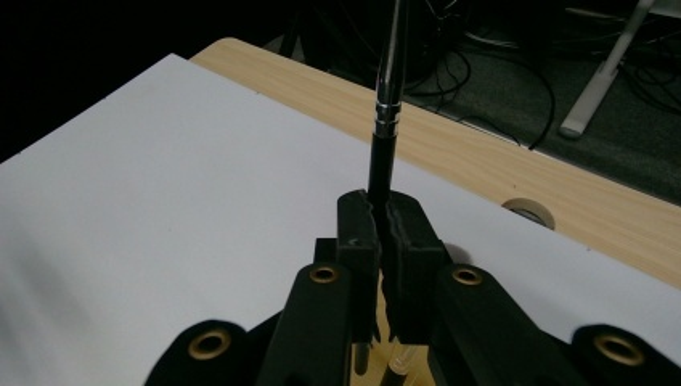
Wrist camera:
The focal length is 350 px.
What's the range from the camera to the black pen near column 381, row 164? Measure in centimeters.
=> It's 9.7 centimeters away.
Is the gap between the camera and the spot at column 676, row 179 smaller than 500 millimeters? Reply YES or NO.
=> NO.
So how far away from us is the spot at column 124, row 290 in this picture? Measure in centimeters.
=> About 31.6 centimeters from the camera.
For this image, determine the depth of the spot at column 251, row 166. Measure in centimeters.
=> 37.8 centimeters.
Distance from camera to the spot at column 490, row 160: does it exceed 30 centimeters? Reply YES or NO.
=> YES.
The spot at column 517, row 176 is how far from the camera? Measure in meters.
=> About 0.349 meters from the camera.
